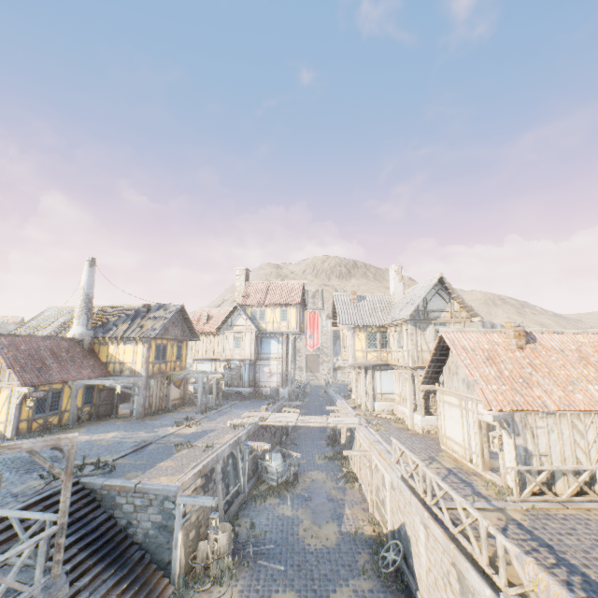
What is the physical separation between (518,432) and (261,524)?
12014 millimetres

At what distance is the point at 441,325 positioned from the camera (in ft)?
64.5

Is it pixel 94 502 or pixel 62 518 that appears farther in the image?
pixel 94 502

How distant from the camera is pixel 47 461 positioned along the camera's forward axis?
675 centimetres

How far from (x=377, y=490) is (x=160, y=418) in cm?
1572

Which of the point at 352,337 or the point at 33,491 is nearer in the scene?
the point at 33,491

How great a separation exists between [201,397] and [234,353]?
842 centimetres

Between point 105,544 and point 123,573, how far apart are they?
120 cm

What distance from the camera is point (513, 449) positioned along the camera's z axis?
1051 centimetres

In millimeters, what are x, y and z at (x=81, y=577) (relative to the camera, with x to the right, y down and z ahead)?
(-6573, 8439, 9047)

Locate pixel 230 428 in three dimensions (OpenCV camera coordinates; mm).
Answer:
(-4425, 8338, 19266)

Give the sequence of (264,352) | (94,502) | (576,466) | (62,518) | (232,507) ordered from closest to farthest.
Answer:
(62,518)
(576,466)
(94,502)
(232,507)
(264,352)

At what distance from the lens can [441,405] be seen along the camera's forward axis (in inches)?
627

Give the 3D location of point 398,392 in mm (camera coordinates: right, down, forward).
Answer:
(7634, 7204, 22938)

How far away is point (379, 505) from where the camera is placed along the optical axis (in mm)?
14688

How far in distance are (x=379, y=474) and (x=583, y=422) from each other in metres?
8.55

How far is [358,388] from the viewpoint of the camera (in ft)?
95.1

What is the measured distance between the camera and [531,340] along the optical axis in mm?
13625

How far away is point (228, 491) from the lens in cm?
1530

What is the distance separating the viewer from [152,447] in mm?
15594

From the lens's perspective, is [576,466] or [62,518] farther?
[576,466]

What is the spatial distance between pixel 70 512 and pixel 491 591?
12722 millimetres

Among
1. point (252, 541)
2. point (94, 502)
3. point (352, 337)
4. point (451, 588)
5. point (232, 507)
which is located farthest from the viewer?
point (352, 337)
